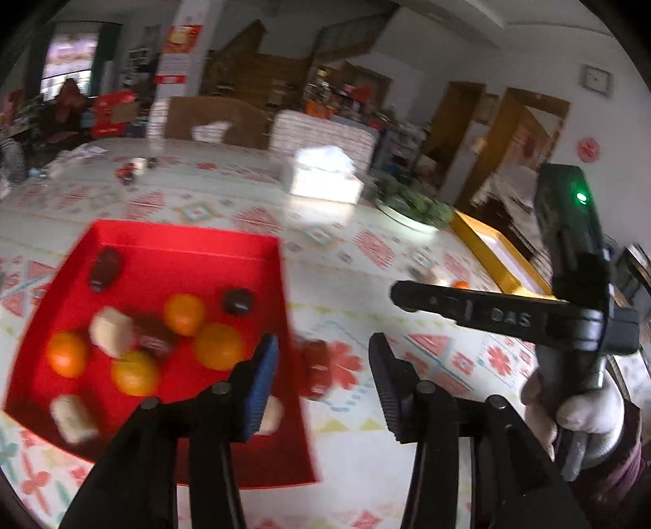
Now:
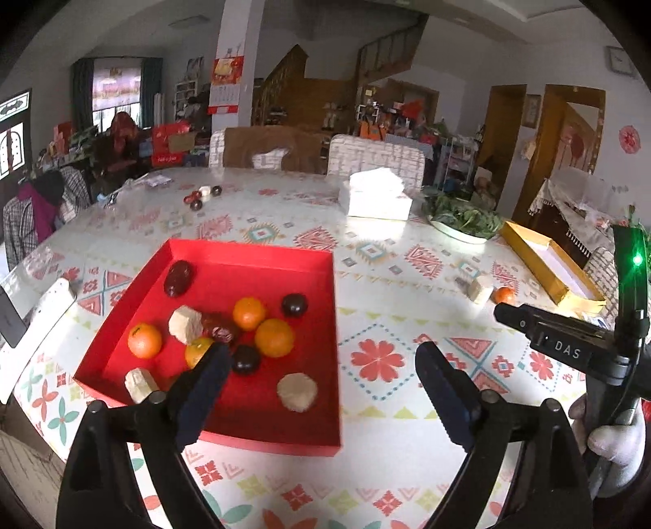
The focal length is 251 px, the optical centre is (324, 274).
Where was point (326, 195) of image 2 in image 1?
[267, 172]
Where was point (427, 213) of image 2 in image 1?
[375, 196]
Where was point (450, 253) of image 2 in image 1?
[400, 241]
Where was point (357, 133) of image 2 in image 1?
[304, 111]
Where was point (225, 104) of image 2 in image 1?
[174, 74]
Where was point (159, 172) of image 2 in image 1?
[95, 142]
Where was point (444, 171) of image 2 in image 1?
[387, 156]
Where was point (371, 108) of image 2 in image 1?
[321, 88]
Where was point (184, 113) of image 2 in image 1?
[131, 82]
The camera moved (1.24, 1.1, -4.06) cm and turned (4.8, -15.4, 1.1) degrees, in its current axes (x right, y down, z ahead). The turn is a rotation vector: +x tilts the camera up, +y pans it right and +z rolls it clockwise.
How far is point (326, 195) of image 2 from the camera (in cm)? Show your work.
Same point in image 1: (267, 172)
Lens distortion: too large to triangulate
Depth by eye ≈ 58.8 cm
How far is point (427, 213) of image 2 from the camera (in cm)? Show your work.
Same point in image 1: (375, 196)
Lens distortion: too large to triangulate
Depth by eye ≈ 53.1 cm
